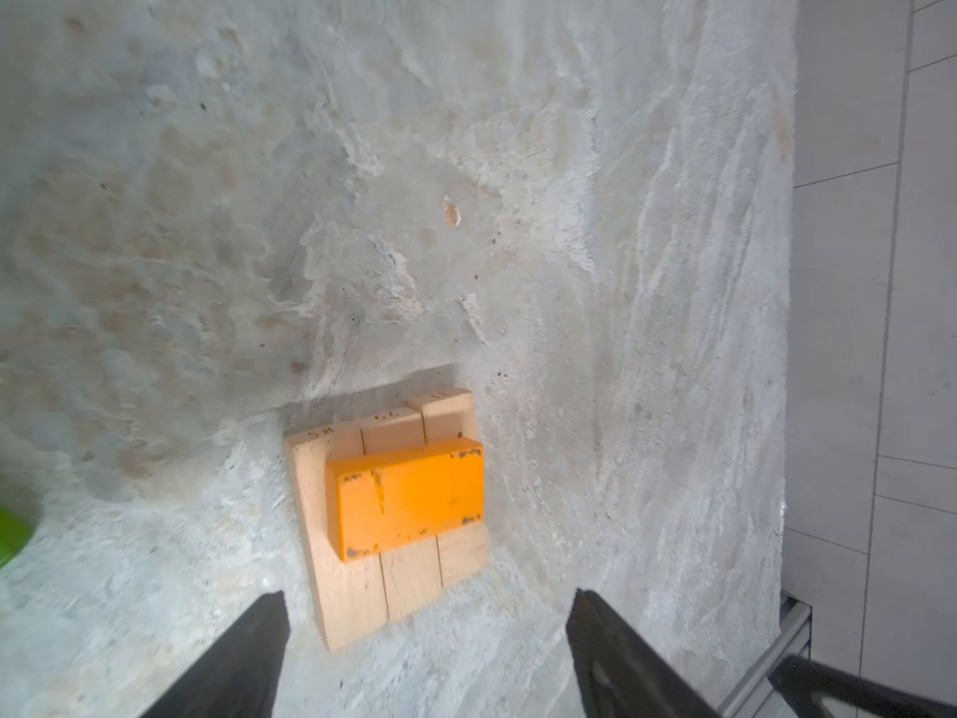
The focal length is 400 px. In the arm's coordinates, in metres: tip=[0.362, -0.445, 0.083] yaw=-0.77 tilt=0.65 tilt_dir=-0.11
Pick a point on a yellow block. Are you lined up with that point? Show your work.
Yellow block: pixel (404, 495)
Where the gripper would land if it went straight down: (355, 539)
Offset right in the picture: about 0.018 m
Offset up in the picture: about 0.010 m
Picture right, in the arm's axes = (cos(yaw), sin(yaw)) = (cos(-0.77), sin(-0.77)) = (0.718, -0.696)
Picture up, in the arm's axes = (-sin(yaw), cos(yaw)) = (0.696, 0.718)
Move = offset right * picture right + offset up * picture up = 0.018 * (0.718, -0.696) + 0.010 * (0.696, 0.718) = (0.020, -0.005) m
Goal = tip + move = (0.362, -0.445) + (0.020, -0.005) = (0.382, -0.450) m
Length of the move = sqrt(0.020^2 + (-0.005)^2) = 0.021 m
Lined up (within 0.02 m)? 0.021 >= 0.02, so no
